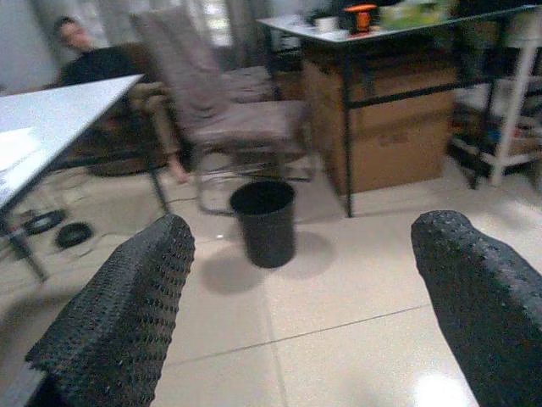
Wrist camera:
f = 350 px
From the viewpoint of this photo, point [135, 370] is 6.6 centimetres away.
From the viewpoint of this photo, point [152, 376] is 7.2 centimetres away.
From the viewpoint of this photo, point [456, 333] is 7.8 centimetres away.
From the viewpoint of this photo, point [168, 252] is 8.3 centimetres away.
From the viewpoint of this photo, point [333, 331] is 95.3 centimetres away.
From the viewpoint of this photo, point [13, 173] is 51.0 centimetres away.
